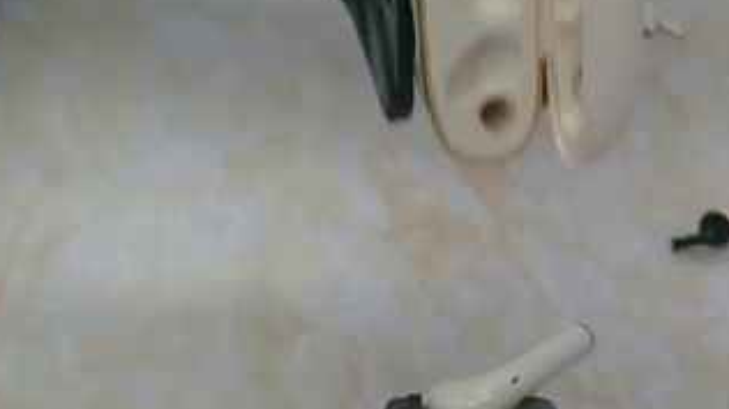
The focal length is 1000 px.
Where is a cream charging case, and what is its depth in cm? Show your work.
Location: (529, 35)
Edges: (420, 23), (639, 12)
Span in pixels = √((639 - 420)² + (23 - 12)²) = 219 px
Physical span ≈ 4.0 cm
Distance = focal length × physical span / span in pixels = 1000 × 4.0 / 219 = 18.3 cm
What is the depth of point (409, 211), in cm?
46.6
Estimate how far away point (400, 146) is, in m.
0.484
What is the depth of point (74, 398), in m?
0.402
